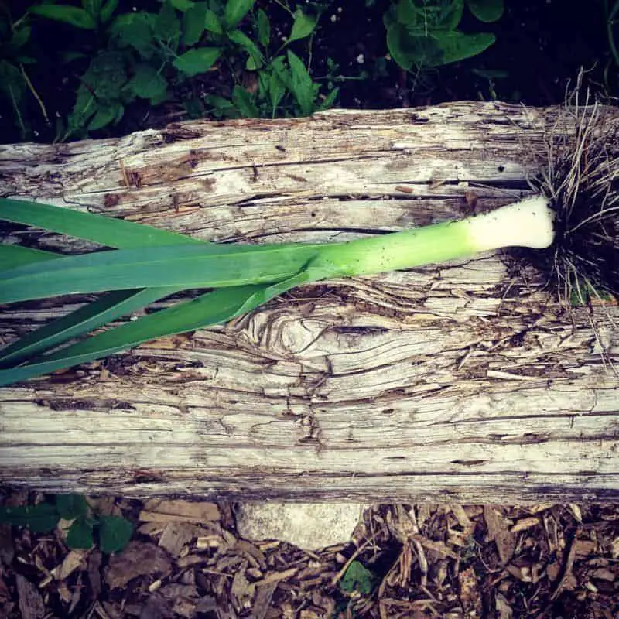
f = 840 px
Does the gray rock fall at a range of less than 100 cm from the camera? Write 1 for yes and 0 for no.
1
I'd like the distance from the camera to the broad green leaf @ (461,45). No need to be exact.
roughly 66 cm
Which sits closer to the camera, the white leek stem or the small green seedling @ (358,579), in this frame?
the white leek stem
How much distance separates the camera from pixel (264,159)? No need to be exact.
roughly 62 cm
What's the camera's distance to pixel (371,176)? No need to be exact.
roughly 62 cm
